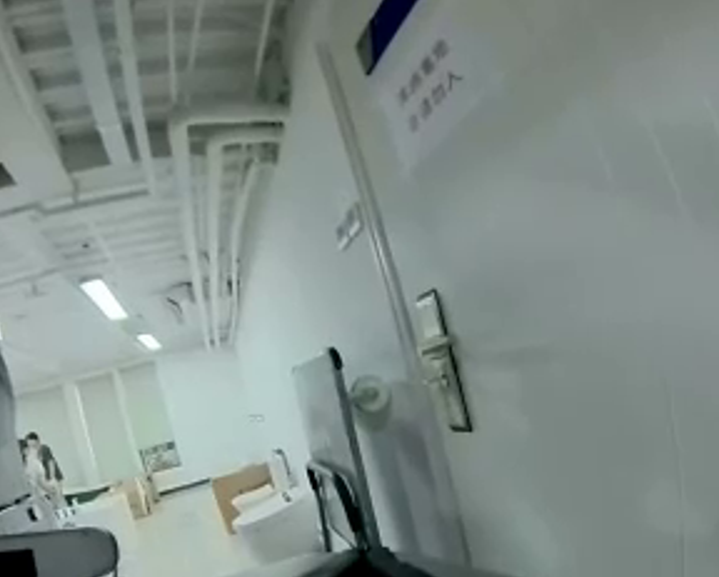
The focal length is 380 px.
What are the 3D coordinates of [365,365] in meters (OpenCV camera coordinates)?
(0.021, 0.272, 1.309)

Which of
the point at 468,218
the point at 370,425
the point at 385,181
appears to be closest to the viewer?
the point at 468,218

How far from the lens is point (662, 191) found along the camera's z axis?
38.4 cm

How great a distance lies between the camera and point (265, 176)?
85.72 inches

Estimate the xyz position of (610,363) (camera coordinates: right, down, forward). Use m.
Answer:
(0.356, 0.094, 0.464)

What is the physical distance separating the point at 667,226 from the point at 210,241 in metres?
2.674

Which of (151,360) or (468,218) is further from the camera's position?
(151,360)

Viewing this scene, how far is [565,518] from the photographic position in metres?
0.533

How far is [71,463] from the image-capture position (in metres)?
4.068

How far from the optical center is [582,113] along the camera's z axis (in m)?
0.466

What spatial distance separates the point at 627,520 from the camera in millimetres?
423

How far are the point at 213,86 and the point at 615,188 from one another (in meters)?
1.719

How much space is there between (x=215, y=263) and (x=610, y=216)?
9.841 feet

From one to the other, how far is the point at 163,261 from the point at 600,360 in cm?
334.1

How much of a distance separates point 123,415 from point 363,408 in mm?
4787

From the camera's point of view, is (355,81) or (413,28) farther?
(355,81)

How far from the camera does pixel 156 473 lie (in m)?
4.300

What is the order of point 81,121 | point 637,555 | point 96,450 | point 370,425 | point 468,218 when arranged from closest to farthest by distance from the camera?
point 637,555
point 468,218
point 370,425
point 81,121
point 96,450

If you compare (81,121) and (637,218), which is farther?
(81,121)

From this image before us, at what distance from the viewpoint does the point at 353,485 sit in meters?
1.048

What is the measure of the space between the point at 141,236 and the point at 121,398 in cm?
302.2

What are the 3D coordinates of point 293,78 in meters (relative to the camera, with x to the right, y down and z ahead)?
(-0.271, -0.875, 1.510)

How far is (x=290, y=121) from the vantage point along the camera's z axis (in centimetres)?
162.6
